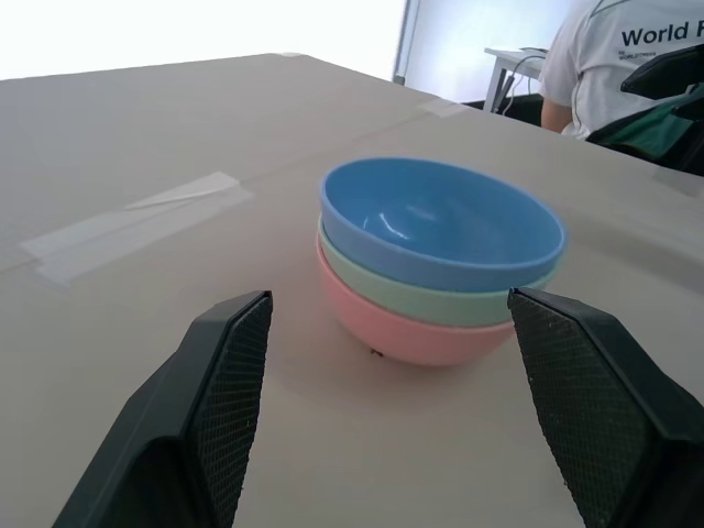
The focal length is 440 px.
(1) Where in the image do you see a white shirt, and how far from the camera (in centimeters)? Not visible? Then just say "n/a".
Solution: (x=616, y=61), 90.5 cm
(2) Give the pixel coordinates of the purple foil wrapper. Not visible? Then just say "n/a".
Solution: n/a
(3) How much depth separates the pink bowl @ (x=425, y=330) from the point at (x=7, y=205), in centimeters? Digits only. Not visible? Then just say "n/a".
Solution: 12.3
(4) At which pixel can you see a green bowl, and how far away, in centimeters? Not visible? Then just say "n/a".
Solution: (x=436, y=293), 19.3 cm
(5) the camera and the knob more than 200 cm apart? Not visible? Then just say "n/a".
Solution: n/a
